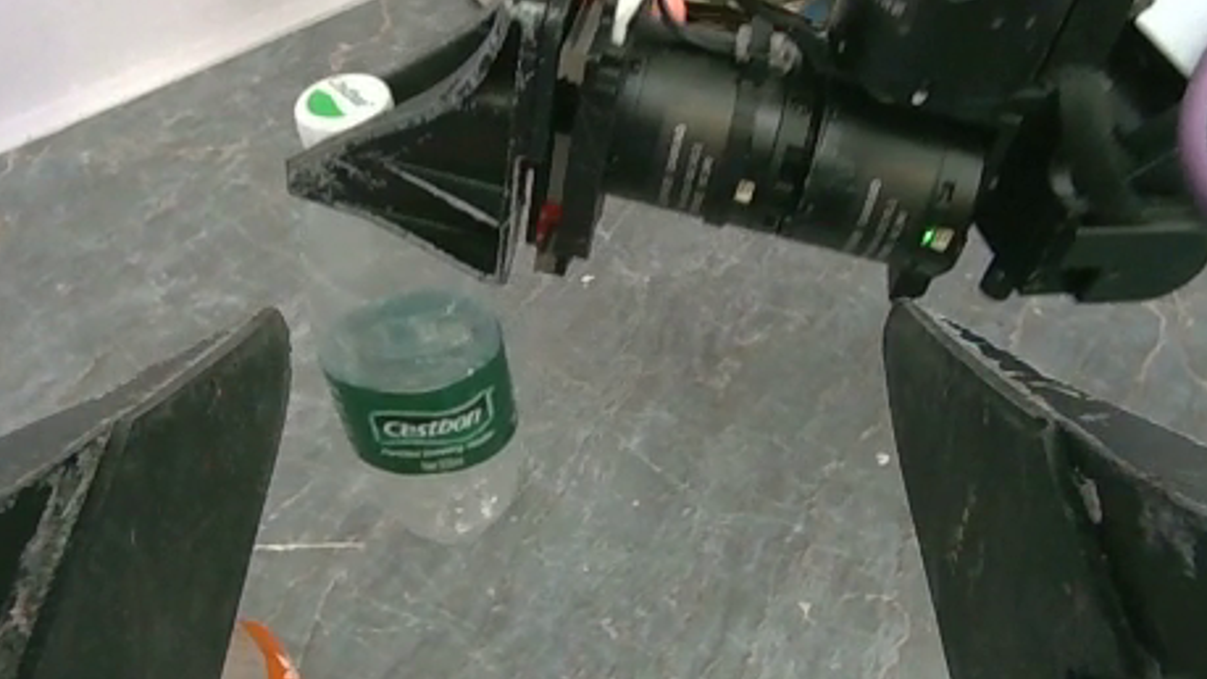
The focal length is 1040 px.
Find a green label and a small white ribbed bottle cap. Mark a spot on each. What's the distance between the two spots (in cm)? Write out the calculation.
Green label: at (445, 430), depth ≈ 41.1 cm
Small white ribbed bottle cap: at (335, 106), depth ≈ 33.8 cm
Difference across the image ≈ 12.4 cm
Depth difference = 41.1 - 33.8 = 7.3 cm
Straight-line distance = sqrt(difference across the image^2 + depth difference^2) = sqrt(12.4^2 + 7.3^2) = 14.4 cm
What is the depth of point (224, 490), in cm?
12.6
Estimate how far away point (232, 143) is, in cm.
72.5
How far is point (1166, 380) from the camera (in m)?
0.60
